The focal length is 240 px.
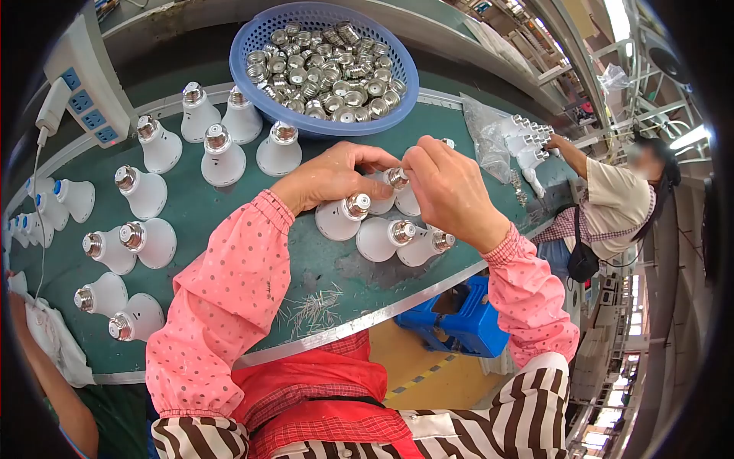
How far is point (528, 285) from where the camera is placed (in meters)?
0.218

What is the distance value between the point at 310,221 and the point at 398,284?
16.4 cm

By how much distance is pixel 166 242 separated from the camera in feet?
0.719

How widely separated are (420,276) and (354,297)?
0.121 meters

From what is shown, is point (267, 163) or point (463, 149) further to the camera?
point (463, 149)

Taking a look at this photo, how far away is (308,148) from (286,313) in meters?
0.230

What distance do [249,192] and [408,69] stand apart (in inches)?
12.16

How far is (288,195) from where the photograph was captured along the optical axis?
23.3 cm

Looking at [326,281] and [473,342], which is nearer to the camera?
[326,281]

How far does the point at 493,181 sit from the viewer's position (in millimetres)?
507

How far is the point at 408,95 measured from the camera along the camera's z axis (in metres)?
0.300

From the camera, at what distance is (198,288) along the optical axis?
0.172 meters

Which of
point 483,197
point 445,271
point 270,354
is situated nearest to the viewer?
point 483,197

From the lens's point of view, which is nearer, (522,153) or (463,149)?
(463,149)

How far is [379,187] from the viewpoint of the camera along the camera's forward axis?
0.286 meters

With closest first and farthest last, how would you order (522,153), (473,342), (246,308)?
(246,308) → (522,153) → (473,342)

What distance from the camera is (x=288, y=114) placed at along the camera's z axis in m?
0.229

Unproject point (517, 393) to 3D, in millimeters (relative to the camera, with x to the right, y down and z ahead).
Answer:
(198, 203, 197)

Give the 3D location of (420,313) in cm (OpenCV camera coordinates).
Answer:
(27.2, 37.4, 103.2)

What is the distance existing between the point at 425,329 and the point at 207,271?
3.488 feet

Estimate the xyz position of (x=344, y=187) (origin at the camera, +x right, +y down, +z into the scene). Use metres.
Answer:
(-0.019, -0.050, 0.253)

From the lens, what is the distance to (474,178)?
0.220 meters

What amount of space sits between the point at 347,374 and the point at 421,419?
0.212m
